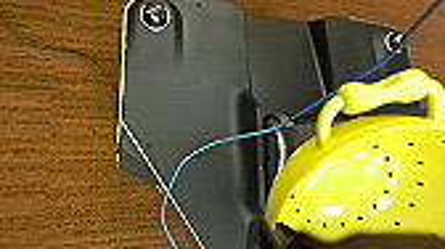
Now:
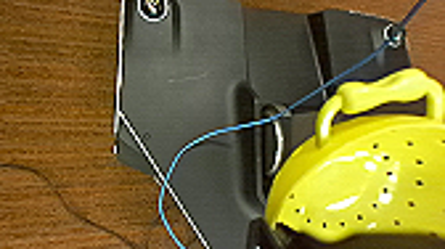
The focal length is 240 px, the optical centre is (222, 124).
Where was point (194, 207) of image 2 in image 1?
[196, 218]
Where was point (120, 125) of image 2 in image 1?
[123, 135]
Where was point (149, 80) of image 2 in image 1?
[152, 90]
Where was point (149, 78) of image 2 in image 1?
[152, 87]
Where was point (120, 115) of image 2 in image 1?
[123, 125]
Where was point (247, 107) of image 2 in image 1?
[250, 117]
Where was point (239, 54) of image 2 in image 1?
[241, 63]
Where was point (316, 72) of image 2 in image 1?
[319, 83]
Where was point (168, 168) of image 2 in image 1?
[170, 178]
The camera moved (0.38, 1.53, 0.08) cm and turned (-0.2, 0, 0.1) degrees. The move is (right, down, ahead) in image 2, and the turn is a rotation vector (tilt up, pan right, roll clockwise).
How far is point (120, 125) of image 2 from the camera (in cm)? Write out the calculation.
Match in image 1: (123, 135)
Lens distortion: small
With the camera's turn undone = (123, 135) rotated by (0.2, 0, -0.1) degrees = (123, 134)
Shift in y = 134 − 125 = 9 px, too small to triangulate
Depth ≈ 38.5 cm
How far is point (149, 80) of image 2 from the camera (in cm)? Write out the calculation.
Match in image 1: (152, 90)
Lens distortion: small
With the camera's turn undone = (152, 90) rotated by (0.2, 0, -0.1) degrees = (152, 89)
Shift in y = 89 − 80 = 9 px, too small to triangulate
Depth ≈ 40.8 cm
